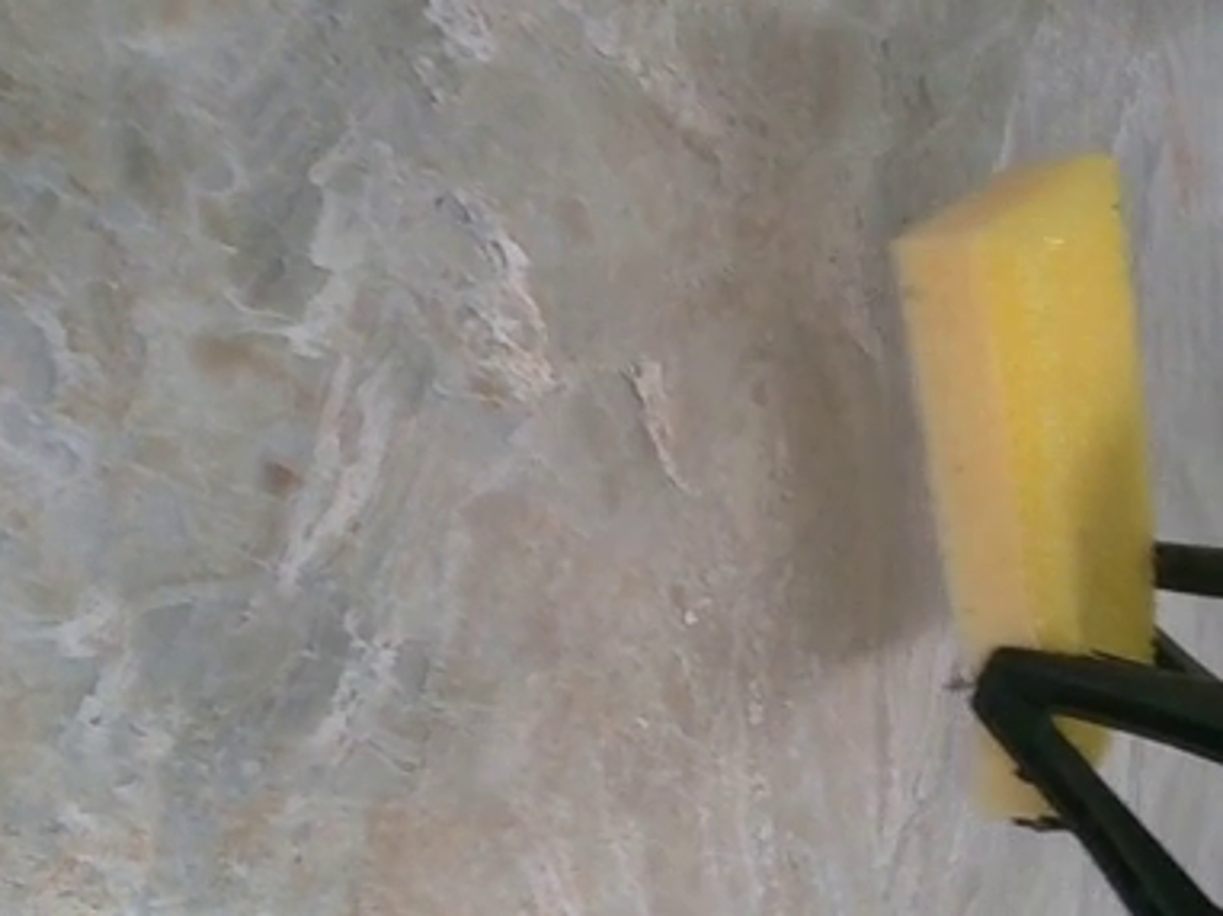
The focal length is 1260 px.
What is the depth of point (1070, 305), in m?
0.225
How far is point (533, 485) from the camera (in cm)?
20.1
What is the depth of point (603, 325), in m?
0.212
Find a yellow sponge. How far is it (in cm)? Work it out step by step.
Position in the image: (1019, 309)
Edges: (1003, 177), (1059, 648)
Apparent size = sqrt((1059 - 1003)^2 + (648 - 177)^2) = 474 px
True size ≈ 8.5 cm
Depth = focal length * true size / apparent size = 1260 * 8.5 / 474 = 22.6 cm
